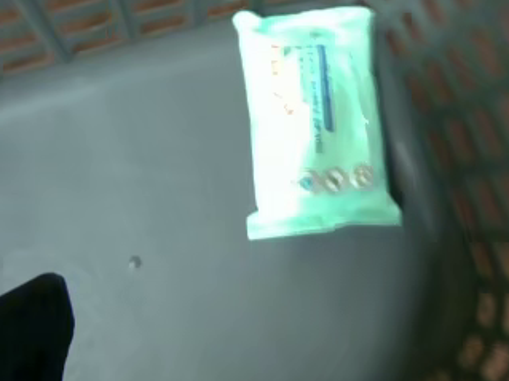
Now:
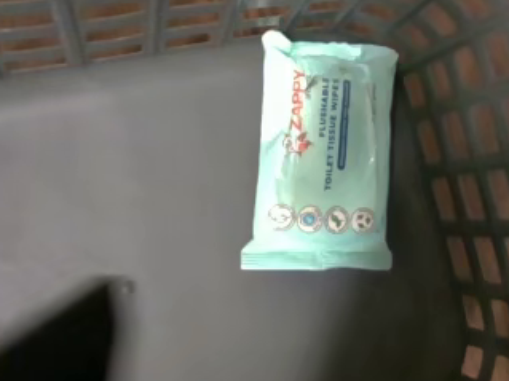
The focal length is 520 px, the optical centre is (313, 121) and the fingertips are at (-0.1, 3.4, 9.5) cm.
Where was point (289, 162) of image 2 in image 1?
[278, 131]
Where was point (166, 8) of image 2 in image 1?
out of view
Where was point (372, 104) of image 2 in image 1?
[351, 64]
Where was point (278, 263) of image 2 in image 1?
[285, 230]
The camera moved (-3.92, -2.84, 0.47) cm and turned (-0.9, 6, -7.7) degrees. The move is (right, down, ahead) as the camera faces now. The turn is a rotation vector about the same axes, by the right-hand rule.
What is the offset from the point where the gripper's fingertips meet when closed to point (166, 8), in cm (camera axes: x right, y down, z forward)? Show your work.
Match in image 1: out of view, so can't triangulate
Depth ≈ 22.5 cm
Right of the camera = (x - centre x) × depth / focal length = (166 - 313) × 22.5 / 520 = -6.4 cm
Down from the camera = (y - centre y) × depth / focal length = (8 - 121) × 22.5 / 520 = -4.9 cm
From the fingertips = (right, down, depth) - fingertips = (-6.4, -4.9, 22.5) - (-0.1, 3.4, 9.5) = (-6.3, -8.3, 13.0) cm
If I closed now, would that point be between the fingertips? no
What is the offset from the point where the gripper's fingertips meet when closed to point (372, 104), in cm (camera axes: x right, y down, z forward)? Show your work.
Match in image 1: (351, 64)
Lens distortion: small
Corrected for the turn = (351, 64) rotated by (0.9, -6, 7.7) degrees = (304, 58)
Disparity in x = 304 - 372 = -68 px
Pixels from centre = 304 - 313 = -9 px
Depth = (focal length × move right - pixels from centre × move ahead) / disparity = (520 × (-3.92) - (-9) × 0.47) / (-68) = (-2038.4 - (-4.23)) / (-68) = -2034.17 / (-68) = 29.9 cm
Right of the camera = (x - centre x) × depth / focal length = (372 - 313) × 29.9 / 520 = 3.4 cm
Down from the camera = (y - centre y) × depth / focal length = (104 - 121) × 29.9 / 520 = -1.0 cm
From the fingertips = (right, down, depth) - fingertips = (3.4, -1.0, 29.9) - (-0.1, 3.4, 9.5) = (3.5, -4.4, 20.4) cm
If I closed now, would that point be between the fingertips? no
